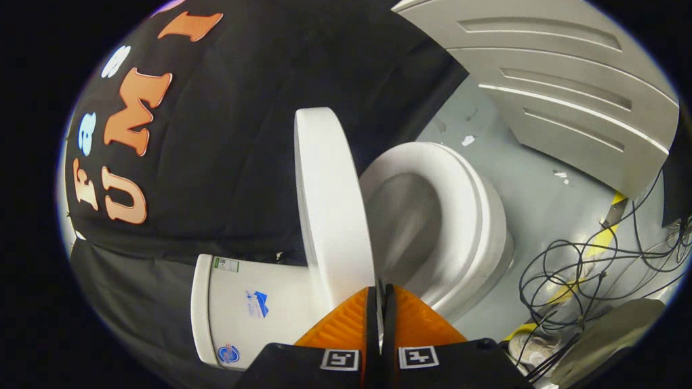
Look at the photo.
What is the depth value of pixel (327, 330), in m? Tell me briefly. Along the camera's viewing axis, pixel (327, 330) is 0.089 meters out.
Estimate the camera's range to pixel (253, 234). Answer in m. Tell me briefly. The camera is separated from pixel (253, 234) by 1.083 meters.
does pixel (197, 197) sit closer to the lens than pixel (315, 57) does Nope
Who's farther from the camera here, pixel (228, 137) or pixel (506, 129)? Tell me briefly. Of pixel (228, 137) and pixel (506, 129), the one farther from the camera is pixel (228, 137).
Checking: how far is pixel (350, 80) from my camera right now, in m? Tell me briefly. The range from the camera to pixel (350, 80) is 0.772 meters.
need distance pixel (228, 137) to pixel (506, 129)
Answer in m. Tell me briefly. The straight-line distance between pixel (228, 137) and pixel (506, 129) is 1.016 meters.
Using depth, how far is pixel (350, 80) from pixel (315, 57), in m? Tell me briefly. distance from pixel (350, 80) to pixel (315, 57) is roughly 0.180 meters
